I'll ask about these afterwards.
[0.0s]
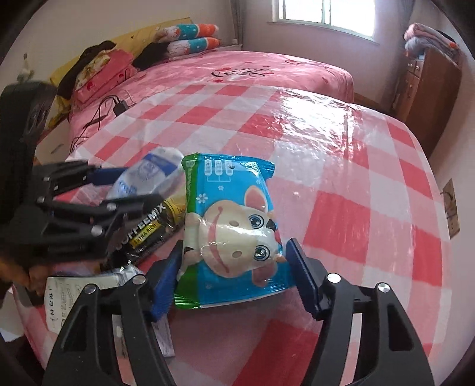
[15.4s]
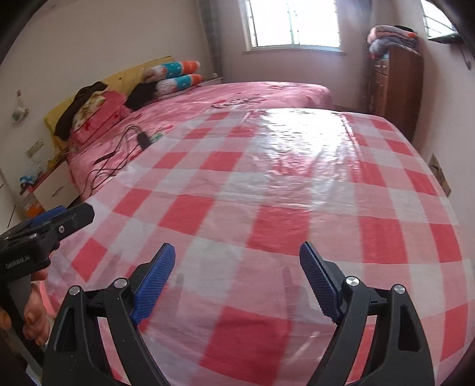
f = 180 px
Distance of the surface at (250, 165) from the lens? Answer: 268 mm.
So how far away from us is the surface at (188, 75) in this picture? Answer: 1840 mm.
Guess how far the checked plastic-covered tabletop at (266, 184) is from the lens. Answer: 230 mm.
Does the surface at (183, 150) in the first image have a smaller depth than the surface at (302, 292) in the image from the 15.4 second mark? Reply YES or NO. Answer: NO.
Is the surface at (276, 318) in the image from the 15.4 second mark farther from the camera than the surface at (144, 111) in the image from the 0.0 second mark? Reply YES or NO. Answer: NO.
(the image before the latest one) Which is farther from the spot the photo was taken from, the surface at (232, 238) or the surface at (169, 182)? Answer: The surface at (169, 182).
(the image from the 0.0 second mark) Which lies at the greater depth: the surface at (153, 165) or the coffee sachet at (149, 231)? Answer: The surface at (153, 165).
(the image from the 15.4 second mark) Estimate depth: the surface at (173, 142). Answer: 389 mm.
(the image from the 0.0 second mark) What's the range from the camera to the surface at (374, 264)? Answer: 108 mm.
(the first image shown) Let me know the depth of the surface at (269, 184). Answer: 165 mm.
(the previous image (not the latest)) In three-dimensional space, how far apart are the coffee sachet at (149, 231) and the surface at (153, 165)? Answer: 67 mm.
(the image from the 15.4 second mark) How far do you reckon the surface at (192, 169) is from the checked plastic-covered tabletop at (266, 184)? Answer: 128 mm.
